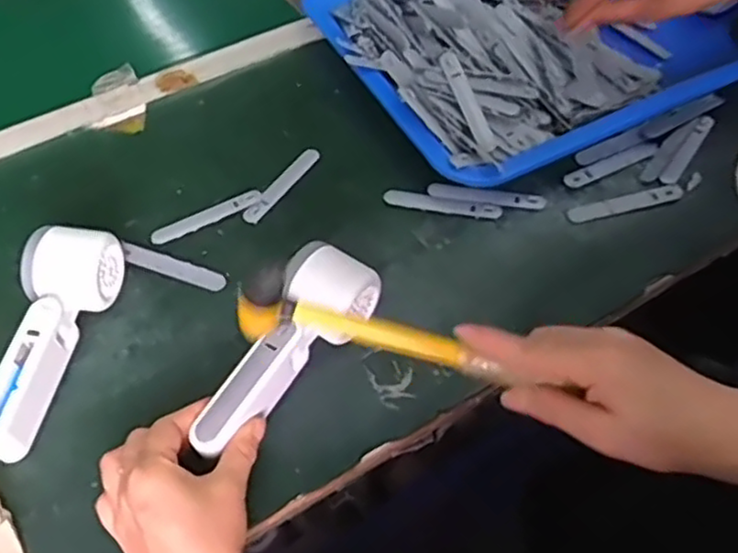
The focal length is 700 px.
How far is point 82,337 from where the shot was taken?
20.16 inches

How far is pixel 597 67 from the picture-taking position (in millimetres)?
663

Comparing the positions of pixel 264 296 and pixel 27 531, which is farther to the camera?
pixel 27 531

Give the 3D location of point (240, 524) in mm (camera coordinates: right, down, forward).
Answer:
(-72, 140, 394)

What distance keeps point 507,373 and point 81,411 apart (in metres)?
0.291

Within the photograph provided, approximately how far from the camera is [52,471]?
453 millimetres

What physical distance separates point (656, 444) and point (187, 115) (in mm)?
493

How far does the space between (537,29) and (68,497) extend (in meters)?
0.567

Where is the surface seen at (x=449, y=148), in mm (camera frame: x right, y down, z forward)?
(66, -105, 580)

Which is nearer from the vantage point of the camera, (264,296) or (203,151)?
(264,296)

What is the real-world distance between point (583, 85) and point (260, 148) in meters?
0.298

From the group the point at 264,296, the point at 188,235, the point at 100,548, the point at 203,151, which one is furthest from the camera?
the point at 203,151

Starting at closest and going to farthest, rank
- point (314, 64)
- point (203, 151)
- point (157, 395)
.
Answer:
1. point (157, 395)
2. point (203, 151)
3. point (314, 64)

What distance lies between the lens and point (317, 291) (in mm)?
481

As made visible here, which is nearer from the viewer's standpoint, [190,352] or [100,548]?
[100,548]

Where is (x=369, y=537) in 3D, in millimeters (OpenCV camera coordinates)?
(0, 285, 764)

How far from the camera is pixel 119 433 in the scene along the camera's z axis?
1.523ft

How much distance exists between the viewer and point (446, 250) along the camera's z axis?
0.563 m

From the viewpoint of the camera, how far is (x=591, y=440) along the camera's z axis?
0.378m

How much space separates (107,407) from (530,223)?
351mm

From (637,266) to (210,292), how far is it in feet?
1.089

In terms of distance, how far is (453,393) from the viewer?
0.487 metres

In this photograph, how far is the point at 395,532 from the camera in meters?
0.760
